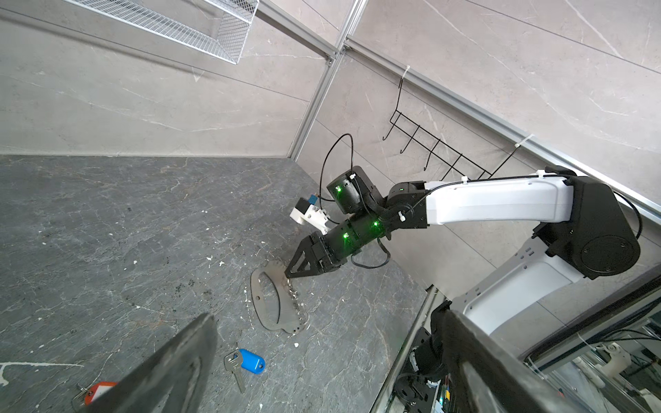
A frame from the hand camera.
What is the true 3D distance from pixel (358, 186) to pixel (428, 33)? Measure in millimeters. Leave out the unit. 592
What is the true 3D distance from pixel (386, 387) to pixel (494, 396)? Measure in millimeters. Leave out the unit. 460
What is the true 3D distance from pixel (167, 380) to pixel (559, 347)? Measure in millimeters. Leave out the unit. 873
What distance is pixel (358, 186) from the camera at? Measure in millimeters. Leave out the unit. 396
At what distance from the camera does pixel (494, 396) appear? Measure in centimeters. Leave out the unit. 6.6
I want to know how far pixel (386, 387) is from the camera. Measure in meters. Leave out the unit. 0.428
